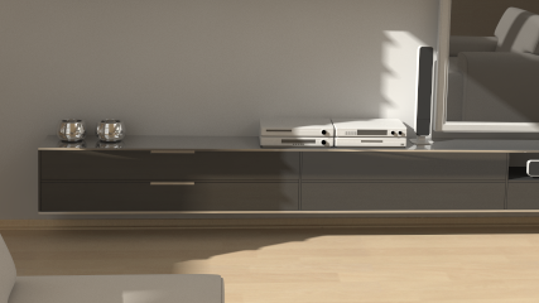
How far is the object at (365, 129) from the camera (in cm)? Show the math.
Endpoints: (334, 128), (406, 128)
Actual span ≈ 35.5 cm
Apparent span = 406 − 334 = 72 px
Focal length ≈ 1120 px
Distance from the camera = focal length × actual span / apparent span = 1120 × 35.5 / 72 = 552.2 cm
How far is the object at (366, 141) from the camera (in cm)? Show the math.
Endpoints: (334, 142), (406, 141)
Actual span ≈ 35.8 cm
Apparent span = √((406 − 334)² + (142 − 141)²) = 72 px
Distance from the camera = focal length × actual span / apparent span = 1120 × 35.8 / 72 = 556.9 cm
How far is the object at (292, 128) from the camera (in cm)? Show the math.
Endpoints: (260, 127), (334, 127)
Actual span ≈ 35.9 cm
Apparent span = 334 − 260 = 74 px
Distance from the camera = focal length × actual span / apparent span = 1120 × 35.9 / 74 = 543.4 cm
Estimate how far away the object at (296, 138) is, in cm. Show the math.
Endpoints: (259, 137), (333, 137)
Actual span ≈ 35.7 cm
Apparent span = 333 − 259 = 74 px
Distance from the camera = focal length × actual span / apparent span = 1120 × 35.7 / 74 = 540.3 cm
